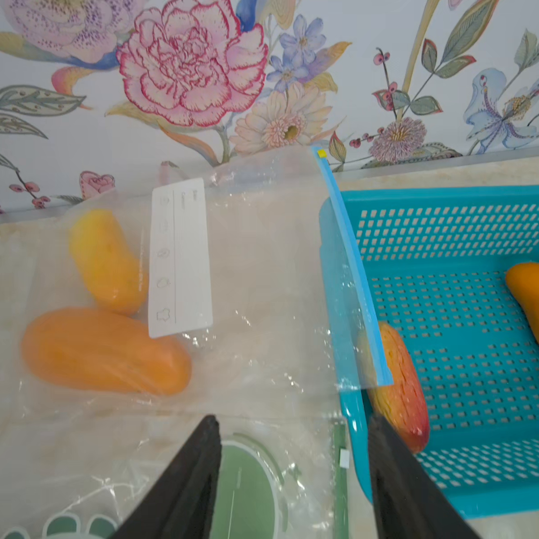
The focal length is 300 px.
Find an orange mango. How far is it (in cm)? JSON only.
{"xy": [85, 349], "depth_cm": 25.7}
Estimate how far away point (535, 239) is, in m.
0.38
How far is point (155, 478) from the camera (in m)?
0.28
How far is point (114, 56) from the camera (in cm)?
29.9
